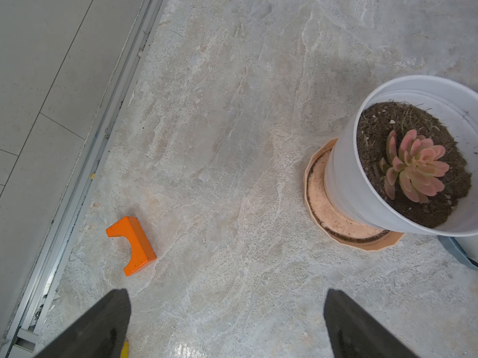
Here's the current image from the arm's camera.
Distance from the jaw tips to the orange block at (127, 228) along the approach axis (inches)?
Roughly 5.8 in

how far is the orange block at (127, 228) off the gripper centerline, left or right (inches)?
Left 4.7 in

Tool tip moves 8 in along its heading. Still short of the pink succulent at (418, 167) afterwards? Yes or no?
No

